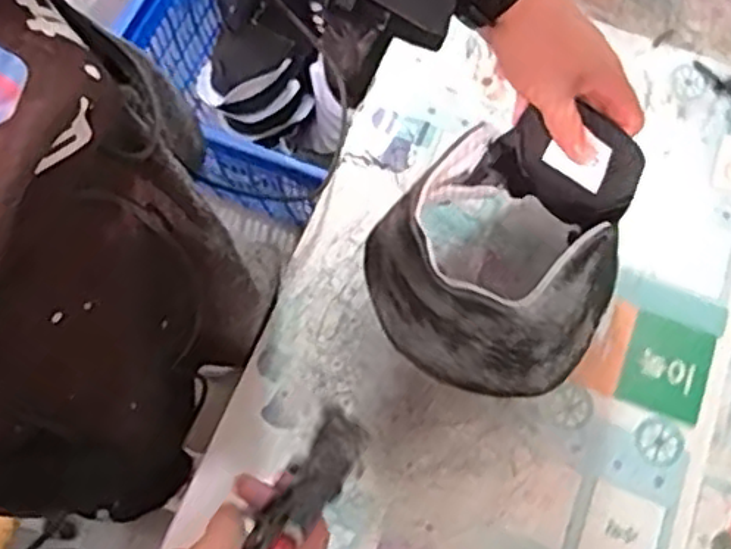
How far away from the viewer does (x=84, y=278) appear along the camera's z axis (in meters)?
0.454

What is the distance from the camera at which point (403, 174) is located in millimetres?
772

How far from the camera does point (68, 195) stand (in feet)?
1.425

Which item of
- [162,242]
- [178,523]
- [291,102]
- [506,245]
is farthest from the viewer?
[291,102]

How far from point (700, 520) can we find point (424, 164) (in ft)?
1.283

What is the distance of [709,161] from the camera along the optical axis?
0.788 meters

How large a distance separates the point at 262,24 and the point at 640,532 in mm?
1106

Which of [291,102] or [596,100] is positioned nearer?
[596,100]

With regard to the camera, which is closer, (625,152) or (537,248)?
(625,152)

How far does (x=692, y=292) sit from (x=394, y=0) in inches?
16.99

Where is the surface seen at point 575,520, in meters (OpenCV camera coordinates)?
(0.172, 0.200, 0.674)

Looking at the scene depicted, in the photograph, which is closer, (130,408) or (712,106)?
(130,408)

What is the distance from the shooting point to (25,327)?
43.5 cm

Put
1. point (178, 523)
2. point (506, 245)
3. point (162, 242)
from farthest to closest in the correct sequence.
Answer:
point (506, 245) → point (178, 523) → point (162, 242)

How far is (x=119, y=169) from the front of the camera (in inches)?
18.05

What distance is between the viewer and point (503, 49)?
0.501m

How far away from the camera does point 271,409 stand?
69.8cm

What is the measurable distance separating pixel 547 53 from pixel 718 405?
1.242 feet

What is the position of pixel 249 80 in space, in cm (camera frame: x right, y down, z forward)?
(-20.9, -35.2, 147.8)

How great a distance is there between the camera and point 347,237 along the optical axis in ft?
2.477

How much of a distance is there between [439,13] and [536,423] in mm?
382

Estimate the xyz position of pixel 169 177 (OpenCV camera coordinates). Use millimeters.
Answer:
(-119, -60, 505)

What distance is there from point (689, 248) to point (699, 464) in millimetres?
195
